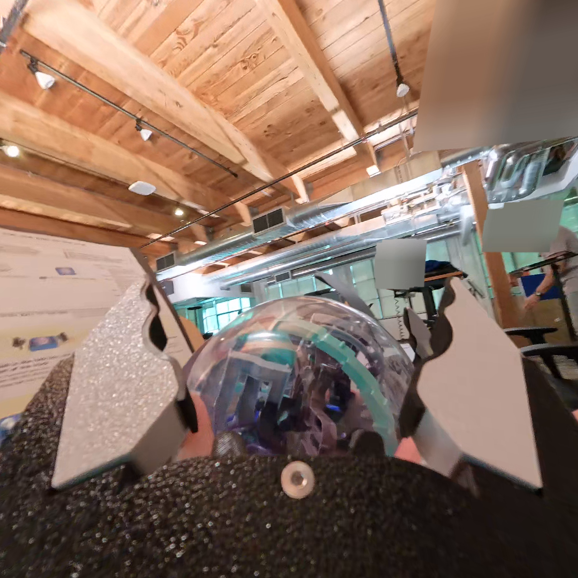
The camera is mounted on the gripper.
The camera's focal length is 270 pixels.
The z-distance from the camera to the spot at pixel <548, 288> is 1.95 m.
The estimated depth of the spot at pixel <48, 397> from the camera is 0.07 m.
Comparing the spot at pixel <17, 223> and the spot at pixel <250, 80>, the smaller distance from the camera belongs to the spot at pixel <250, 80>.
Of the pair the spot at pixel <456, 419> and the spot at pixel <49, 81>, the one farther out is the spot at pixel <49, 81>.
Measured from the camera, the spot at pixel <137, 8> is 2.11 m away.
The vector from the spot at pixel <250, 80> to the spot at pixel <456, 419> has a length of 3.46 m.
